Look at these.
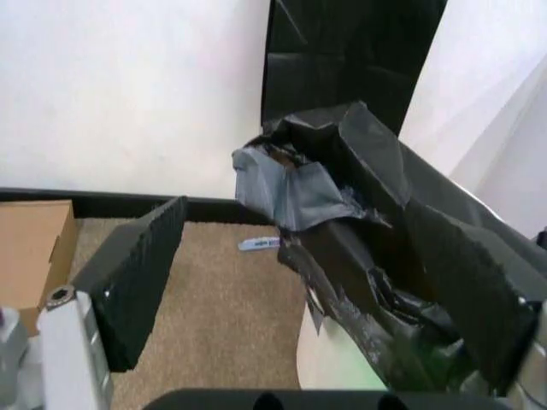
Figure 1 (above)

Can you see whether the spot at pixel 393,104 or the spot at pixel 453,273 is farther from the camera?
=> the spot at pixel 393,104
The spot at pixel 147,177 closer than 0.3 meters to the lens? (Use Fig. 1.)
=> no
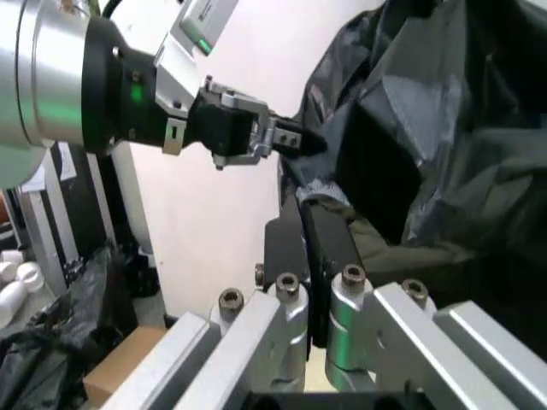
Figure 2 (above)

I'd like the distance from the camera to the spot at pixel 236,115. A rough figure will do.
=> approximately 0.18 meters
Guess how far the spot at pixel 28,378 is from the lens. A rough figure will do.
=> approximately 0.68 meters
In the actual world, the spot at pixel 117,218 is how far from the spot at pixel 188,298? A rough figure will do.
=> approximately 0.63 meters
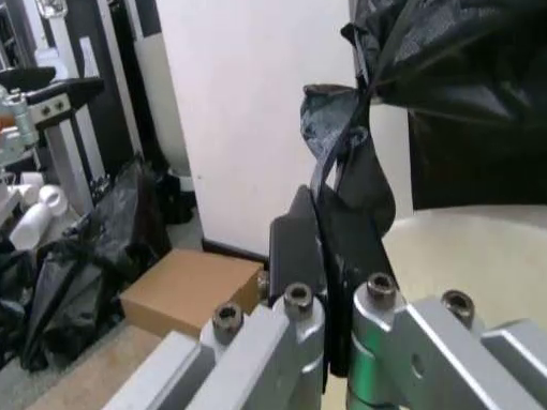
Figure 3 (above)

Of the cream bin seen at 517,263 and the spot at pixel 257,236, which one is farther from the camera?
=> the spot at pixel 257,236
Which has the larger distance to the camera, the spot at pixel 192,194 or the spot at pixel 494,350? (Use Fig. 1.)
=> the spot at pixel 192,194
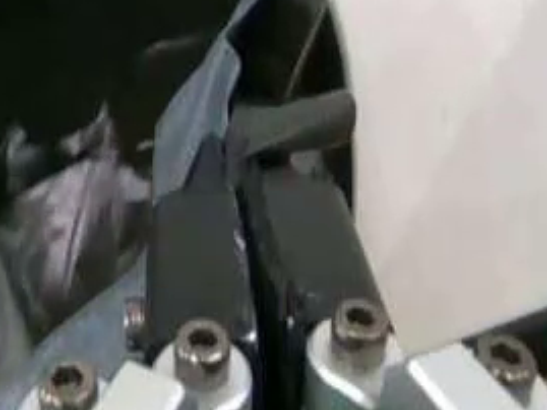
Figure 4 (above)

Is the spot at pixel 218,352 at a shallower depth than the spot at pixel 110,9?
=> yes
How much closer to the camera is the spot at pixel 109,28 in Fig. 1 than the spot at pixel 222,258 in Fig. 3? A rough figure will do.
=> 0.41 meters
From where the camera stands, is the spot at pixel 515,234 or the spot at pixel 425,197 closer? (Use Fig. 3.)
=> the spot at pixel 515,234
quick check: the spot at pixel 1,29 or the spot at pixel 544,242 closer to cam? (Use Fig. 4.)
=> the spot at pixel 1,29
